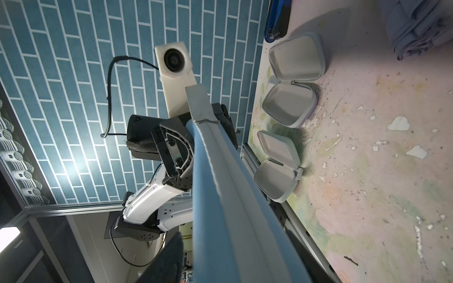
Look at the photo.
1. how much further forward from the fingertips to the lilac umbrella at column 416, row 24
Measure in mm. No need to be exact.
121
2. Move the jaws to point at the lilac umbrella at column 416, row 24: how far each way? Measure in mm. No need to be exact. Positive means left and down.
-176, -118
